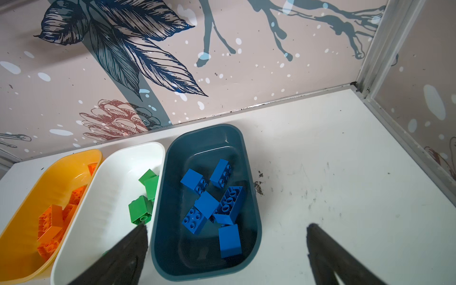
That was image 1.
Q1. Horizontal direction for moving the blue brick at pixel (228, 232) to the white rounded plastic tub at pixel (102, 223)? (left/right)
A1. left

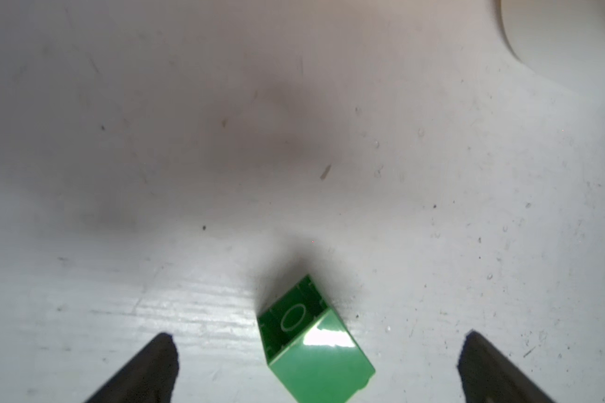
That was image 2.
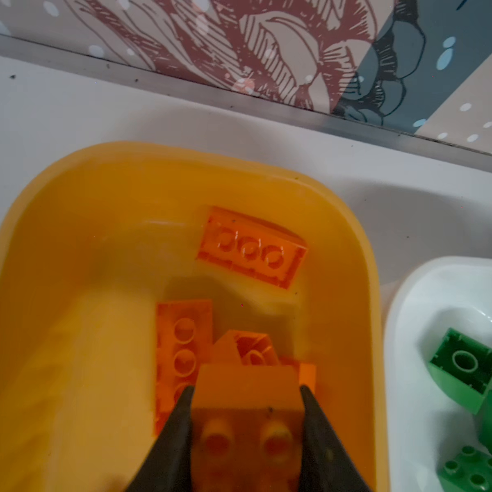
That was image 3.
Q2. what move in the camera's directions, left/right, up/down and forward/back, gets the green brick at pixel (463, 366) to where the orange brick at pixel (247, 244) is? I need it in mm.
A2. left by 143 millimetres, up by 75 millimetres, back by 18 millimetres

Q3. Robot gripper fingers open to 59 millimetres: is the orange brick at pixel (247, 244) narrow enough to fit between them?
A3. yes

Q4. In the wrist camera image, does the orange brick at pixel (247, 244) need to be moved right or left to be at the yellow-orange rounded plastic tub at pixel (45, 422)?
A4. left

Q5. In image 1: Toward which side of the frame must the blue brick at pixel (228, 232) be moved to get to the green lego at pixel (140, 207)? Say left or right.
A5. left

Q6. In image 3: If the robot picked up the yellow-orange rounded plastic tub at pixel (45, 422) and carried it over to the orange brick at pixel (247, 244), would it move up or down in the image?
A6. up

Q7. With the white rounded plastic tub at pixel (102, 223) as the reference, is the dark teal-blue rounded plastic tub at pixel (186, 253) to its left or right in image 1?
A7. right

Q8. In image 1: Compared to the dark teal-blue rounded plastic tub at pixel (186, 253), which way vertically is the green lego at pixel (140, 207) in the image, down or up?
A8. up

